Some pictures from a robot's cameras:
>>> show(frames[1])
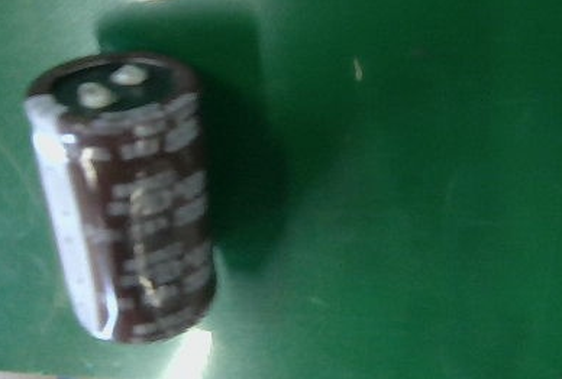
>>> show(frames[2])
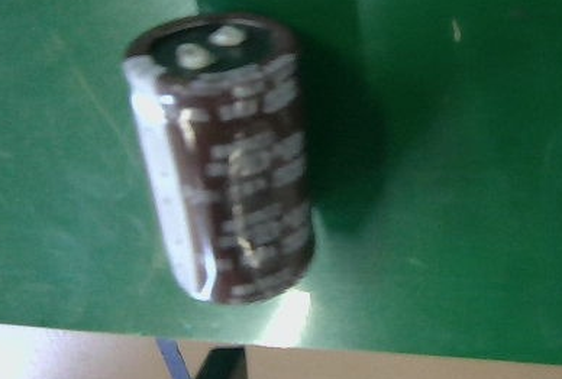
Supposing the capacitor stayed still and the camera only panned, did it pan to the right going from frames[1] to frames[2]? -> no
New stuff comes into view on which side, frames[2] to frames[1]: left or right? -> right
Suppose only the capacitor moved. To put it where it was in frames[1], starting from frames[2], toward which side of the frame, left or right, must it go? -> left
